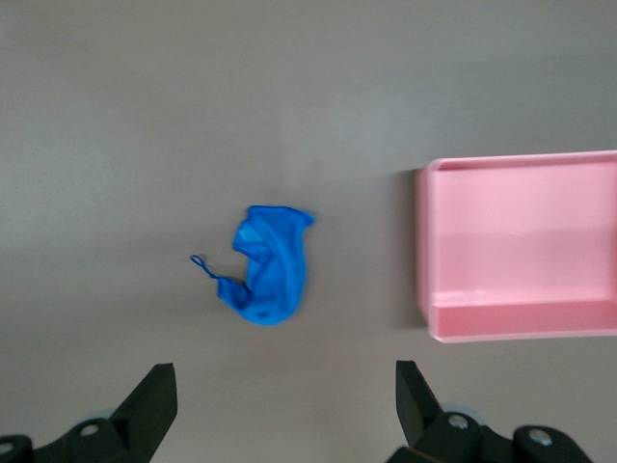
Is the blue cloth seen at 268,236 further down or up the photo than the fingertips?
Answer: up
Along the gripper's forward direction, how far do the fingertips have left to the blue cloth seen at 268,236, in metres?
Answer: around 0.397 m
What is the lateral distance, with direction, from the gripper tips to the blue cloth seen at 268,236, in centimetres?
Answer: 4.9 cm to the left
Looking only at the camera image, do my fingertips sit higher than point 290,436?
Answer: yes
